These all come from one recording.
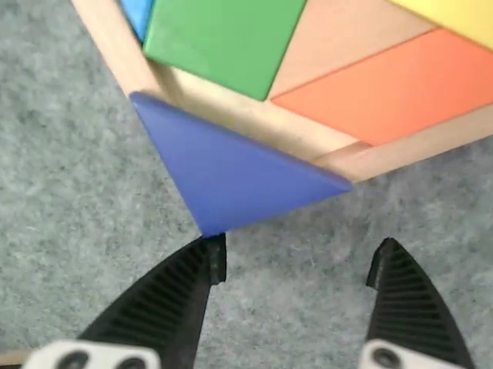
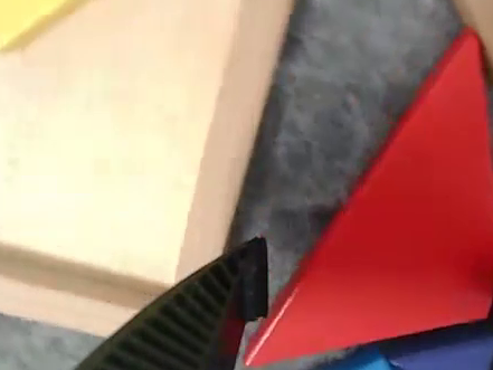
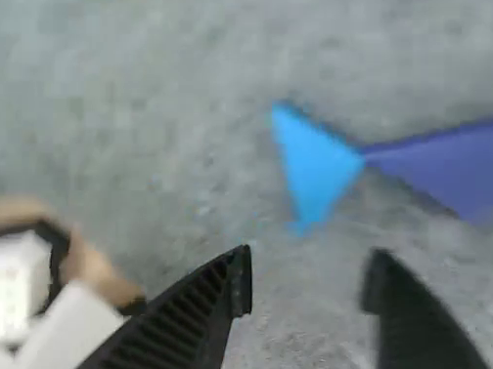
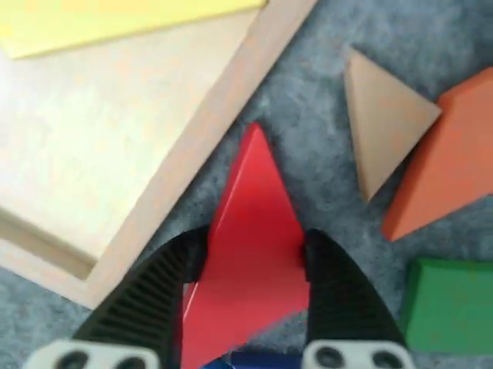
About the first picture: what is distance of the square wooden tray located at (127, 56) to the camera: It's roughly 9.6 cm from the lens.
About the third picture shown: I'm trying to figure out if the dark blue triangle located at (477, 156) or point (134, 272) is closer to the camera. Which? The dark blue triangle located at (477, 156), by the look of it.
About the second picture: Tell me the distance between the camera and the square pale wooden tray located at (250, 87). Maybe 10.8 cm.
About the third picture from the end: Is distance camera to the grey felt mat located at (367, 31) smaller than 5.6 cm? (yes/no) No
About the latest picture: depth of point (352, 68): The camera is 9.3 cm from point (352, 68).
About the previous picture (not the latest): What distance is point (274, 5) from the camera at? Depth: 13.0 cm.
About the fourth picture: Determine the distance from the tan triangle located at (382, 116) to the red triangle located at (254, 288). Somewhere around 6.9 cm.
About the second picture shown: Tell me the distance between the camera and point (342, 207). Close to 11.7 cm.
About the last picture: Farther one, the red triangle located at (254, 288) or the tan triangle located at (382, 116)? It would be the red triangle.
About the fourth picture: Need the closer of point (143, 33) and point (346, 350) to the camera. Looks like point (346, 350).
